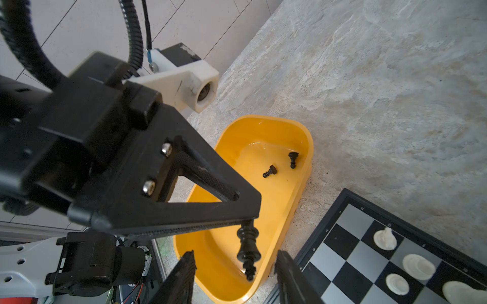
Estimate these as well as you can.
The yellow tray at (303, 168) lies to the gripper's right.
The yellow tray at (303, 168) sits 8.3 inches from the camera.
